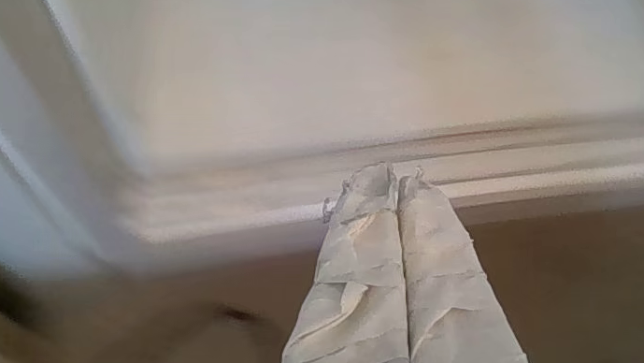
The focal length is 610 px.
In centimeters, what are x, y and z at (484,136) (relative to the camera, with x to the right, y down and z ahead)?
(22.0, -6.1, 81.9)

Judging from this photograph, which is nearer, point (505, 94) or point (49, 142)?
point (49, 142)

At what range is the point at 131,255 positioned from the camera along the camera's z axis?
752 mm

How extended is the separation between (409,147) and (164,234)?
0.334 meters

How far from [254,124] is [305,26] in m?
0.190

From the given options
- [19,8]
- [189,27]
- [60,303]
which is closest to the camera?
[19,8]

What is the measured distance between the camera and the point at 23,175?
1.772 ft

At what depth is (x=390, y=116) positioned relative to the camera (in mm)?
829

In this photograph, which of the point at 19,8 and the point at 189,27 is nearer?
the point at 19,8

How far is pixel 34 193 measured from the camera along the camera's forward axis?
567 millimetres

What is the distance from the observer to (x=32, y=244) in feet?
2.103

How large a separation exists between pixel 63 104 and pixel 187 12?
416mm

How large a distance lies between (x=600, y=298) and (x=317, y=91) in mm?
468

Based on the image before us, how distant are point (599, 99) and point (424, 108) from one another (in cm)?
25.2

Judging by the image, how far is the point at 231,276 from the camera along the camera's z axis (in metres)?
0.780

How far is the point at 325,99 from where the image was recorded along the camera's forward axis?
84.1 centimetres

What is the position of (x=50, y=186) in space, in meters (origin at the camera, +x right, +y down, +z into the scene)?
(-0.253, 0.005, 0.571)

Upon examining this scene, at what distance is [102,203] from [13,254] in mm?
119

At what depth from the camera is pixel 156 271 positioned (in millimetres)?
781

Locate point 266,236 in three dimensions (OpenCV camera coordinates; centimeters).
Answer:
(-6.8, 6.9, 76.6)

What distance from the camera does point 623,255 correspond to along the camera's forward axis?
2.665 ft

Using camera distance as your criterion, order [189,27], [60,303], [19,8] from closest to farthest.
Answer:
[19,8], [60,303], [189,27]

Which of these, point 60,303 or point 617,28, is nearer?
point 60,303
